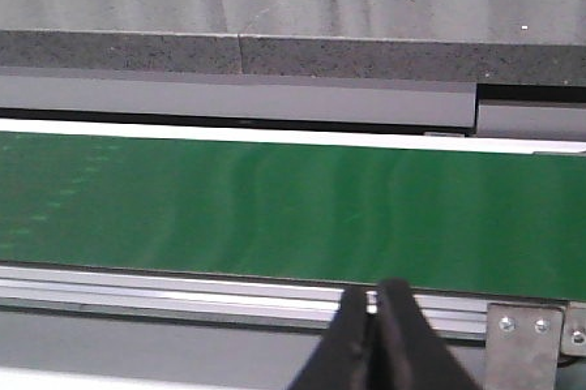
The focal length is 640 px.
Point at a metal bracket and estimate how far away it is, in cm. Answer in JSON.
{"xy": [524, 358], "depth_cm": 30.5}
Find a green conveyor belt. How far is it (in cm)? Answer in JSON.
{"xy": [349, 204], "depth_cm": 37.1}
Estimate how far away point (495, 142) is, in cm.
60.3
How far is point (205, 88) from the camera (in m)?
0.62
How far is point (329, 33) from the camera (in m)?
0.60
